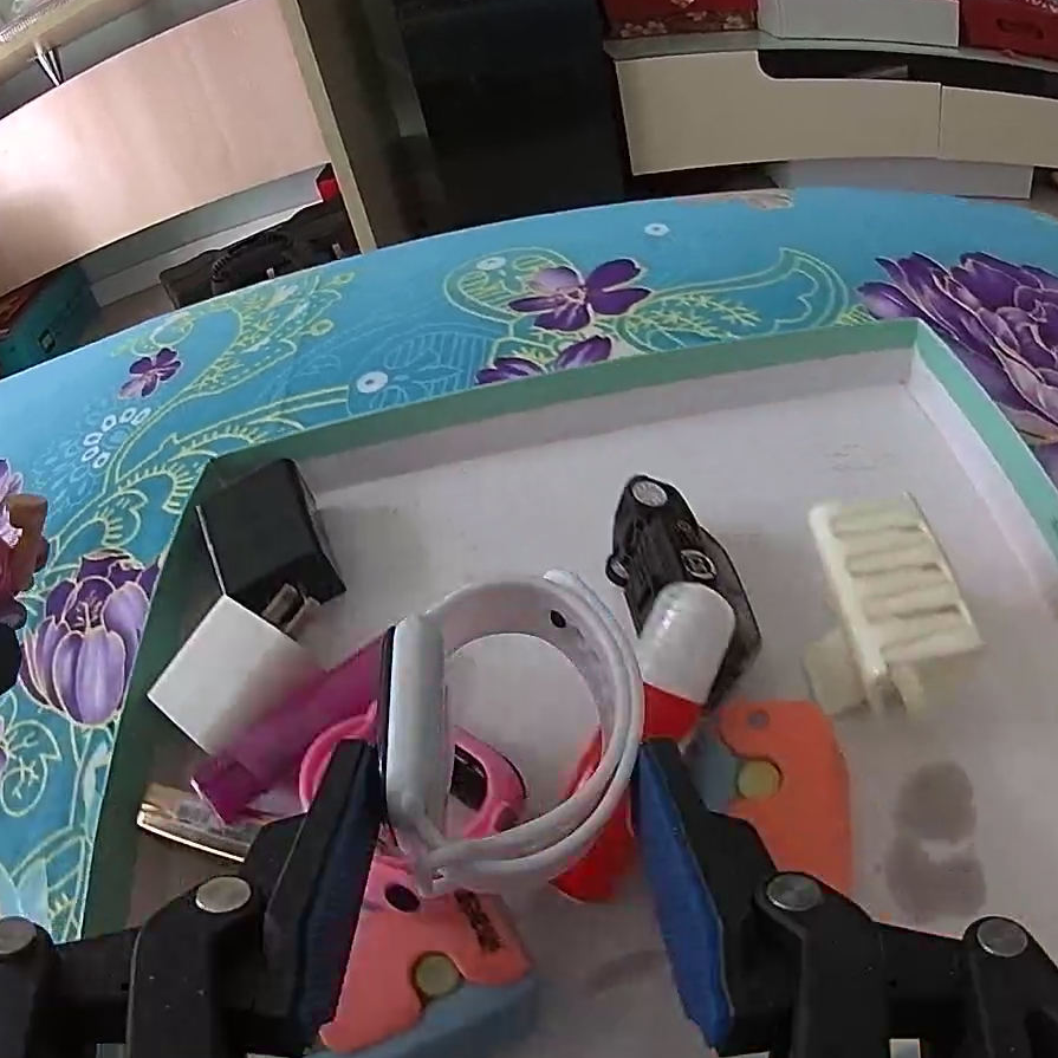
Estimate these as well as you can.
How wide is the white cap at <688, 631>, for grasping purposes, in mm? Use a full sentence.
Edge to edge, the white cap at <688, 631> spans 20 millimeters.
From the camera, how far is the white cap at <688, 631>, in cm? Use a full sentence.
From where the picture was taken, the white cap at <688, 631> is about 15.5 centimeters away.
